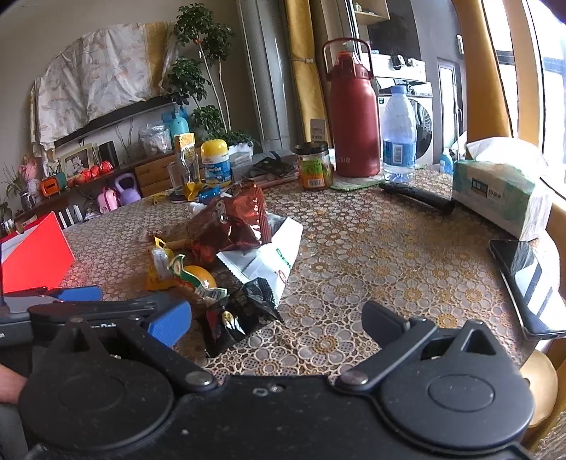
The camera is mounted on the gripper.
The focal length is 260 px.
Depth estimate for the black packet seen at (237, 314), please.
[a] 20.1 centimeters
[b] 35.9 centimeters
[a] 20.1 centimeters
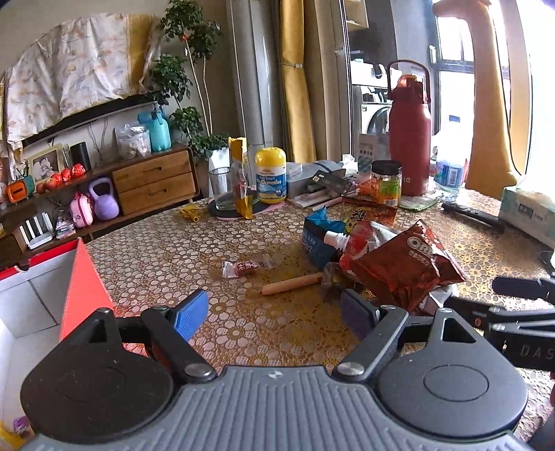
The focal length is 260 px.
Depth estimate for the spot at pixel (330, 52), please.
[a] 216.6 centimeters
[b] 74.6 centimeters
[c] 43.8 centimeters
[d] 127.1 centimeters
[d] 127.1 centimeters
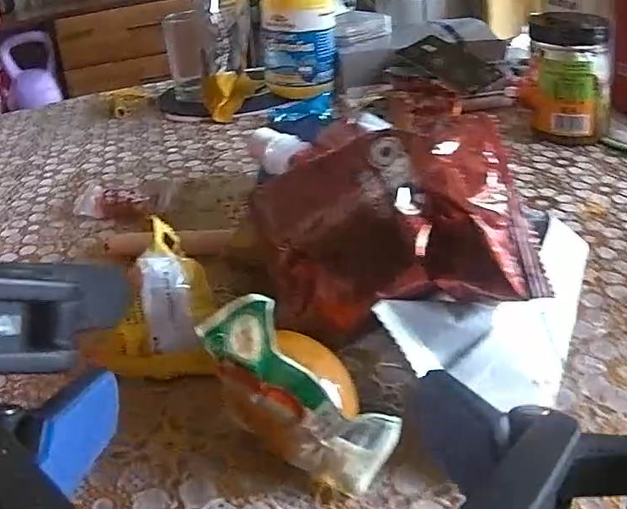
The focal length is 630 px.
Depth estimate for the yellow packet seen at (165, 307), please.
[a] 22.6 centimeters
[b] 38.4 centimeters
[a] 22.6 centimeters
